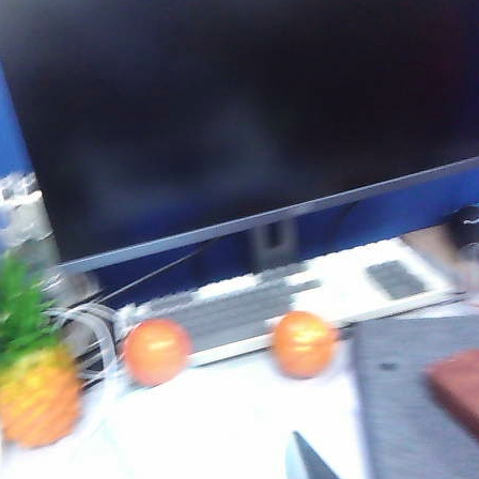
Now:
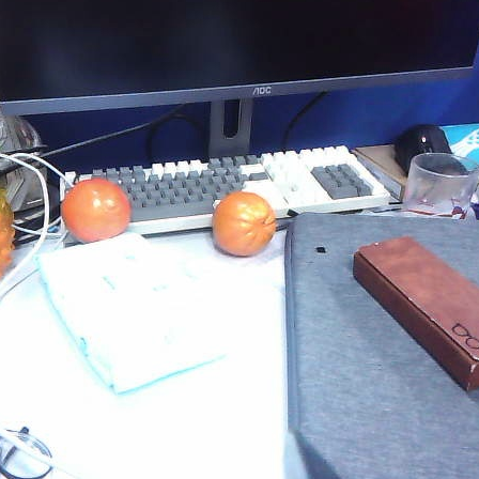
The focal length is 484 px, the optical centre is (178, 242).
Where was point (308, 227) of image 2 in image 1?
[371, 339]
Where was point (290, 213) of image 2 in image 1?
[349, 324]
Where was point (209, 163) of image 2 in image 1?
[259, 275]
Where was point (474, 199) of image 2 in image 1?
out of view
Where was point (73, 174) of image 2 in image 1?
[126, 308]
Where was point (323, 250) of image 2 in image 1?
[391, 367]
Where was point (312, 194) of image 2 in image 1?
[369, 295]
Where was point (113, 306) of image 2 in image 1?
[185, 464]
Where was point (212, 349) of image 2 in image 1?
out of view
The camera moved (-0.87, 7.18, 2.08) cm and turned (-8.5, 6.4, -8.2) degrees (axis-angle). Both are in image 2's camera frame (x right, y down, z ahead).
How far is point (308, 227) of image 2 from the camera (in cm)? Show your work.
Match in image 1: (371, 339)
Lens distortion: small
With the camera's turn undone = (371, 339) rotated by (8.5, -6.4, 8.2) degrees = (298, 285)
Disparity in y = 285 - 227 = 58 px
Pixels from centre = 285 - 242 = 43 px
Depth = (focal length · move down - pixels from centre · move ahead) / disparity = (484 · 7.18 - 43 · 2.08) / 58 = (3475.12 - 89.44) / 58 = 3385.68 / 58 = 58.4 cm
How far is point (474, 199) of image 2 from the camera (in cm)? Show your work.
Match in image 1: out of view, so can't triangulate
Estimated depth ≈ 66.6 cm
